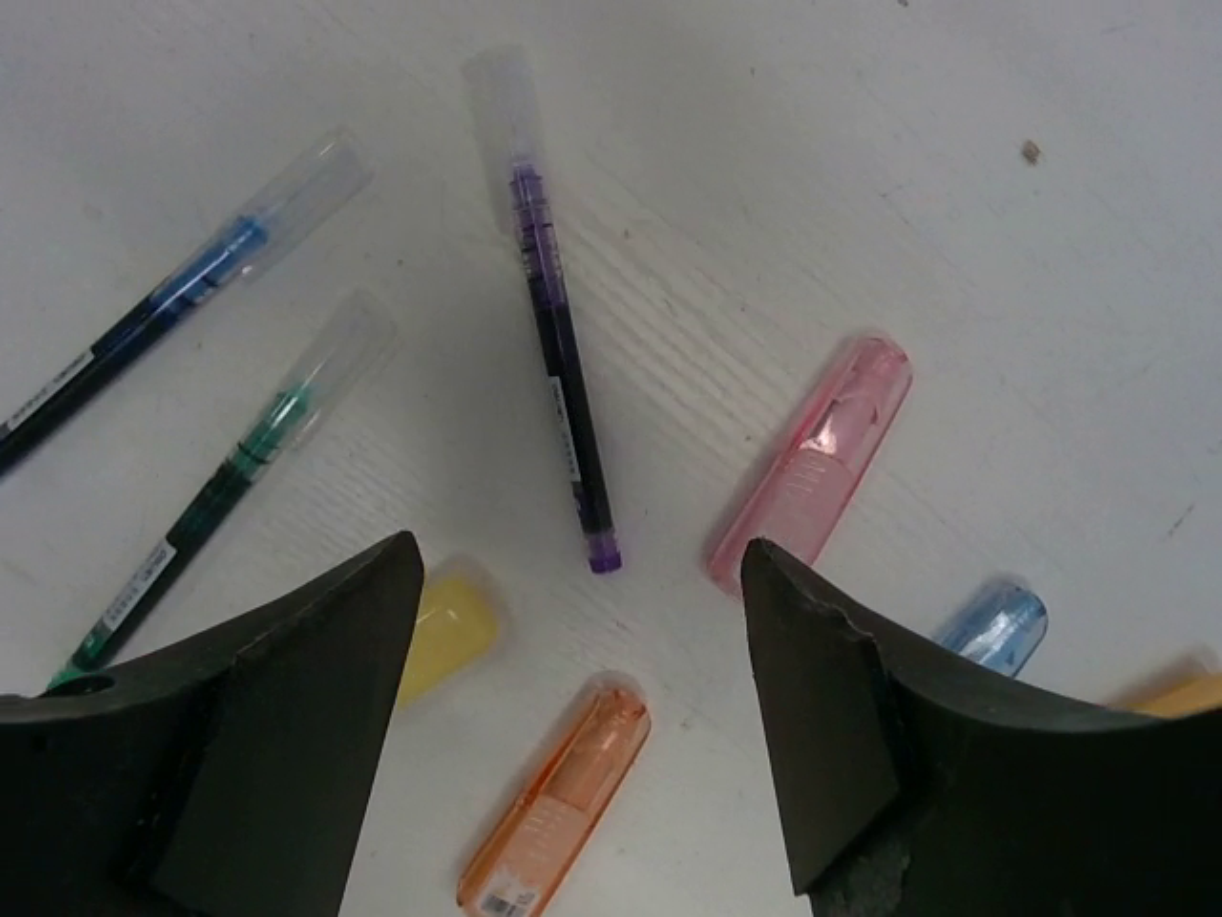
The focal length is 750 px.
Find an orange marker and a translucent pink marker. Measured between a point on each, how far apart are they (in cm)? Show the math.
Orange marker: pixel (554, 793), depth ≈ 22.4 cm
Translucent pink marker: pixel (812, 459), depth ≈ 21.1 cm
Offset across the image ≈ 12.4 cm
Depth offset = 22.4 − 21.1 = 1.3 cm
Straight-line distance = √(offset across the image² + depth offset²) = √(12.4² + 1.3²) = 12.5 cm
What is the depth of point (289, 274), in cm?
19.8
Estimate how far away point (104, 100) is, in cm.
18.6
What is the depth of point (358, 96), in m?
0.192
